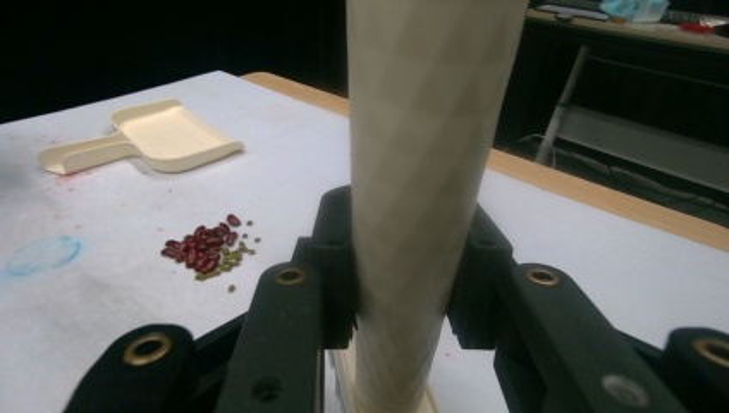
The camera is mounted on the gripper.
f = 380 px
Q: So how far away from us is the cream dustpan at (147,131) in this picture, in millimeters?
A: Its depth is about 485 millimeters.
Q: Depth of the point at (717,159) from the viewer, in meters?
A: Its depth is about 1.331 meters.
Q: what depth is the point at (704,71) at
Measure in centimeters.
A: It's roughly 122.1 centimeters from the lens.
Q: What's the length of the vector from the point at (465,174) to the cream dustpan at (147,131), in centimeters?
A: approx 52.7 centimeters
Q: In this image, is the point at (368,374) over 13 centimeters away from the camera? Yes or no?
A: No.
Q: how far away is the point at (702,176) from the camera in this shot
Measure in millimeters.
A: About 1386 millimeters.
